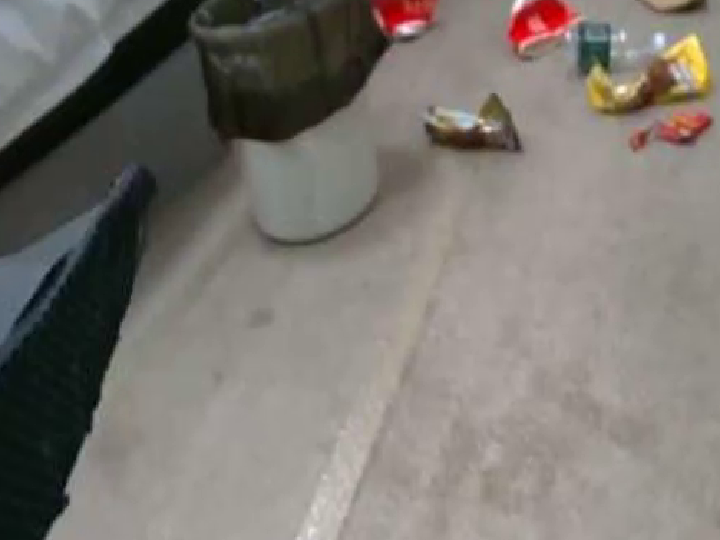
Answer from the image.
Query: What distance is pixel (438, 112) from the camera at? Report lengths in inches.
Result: 45.9 inches
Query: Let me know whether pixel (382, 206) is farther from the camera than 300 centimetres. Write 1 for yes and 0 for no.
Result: 0
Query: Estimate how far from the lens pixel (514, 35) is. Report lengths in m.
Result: 1.324 metres
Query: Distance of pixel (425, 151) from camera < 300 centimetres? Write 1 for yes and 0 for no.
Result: 1
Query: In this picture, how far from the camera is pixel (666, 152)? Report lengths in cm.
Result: 95.0 centimetres
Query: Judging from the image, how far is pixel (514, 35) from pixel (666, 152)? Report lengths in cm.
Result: 45.1 centimetres
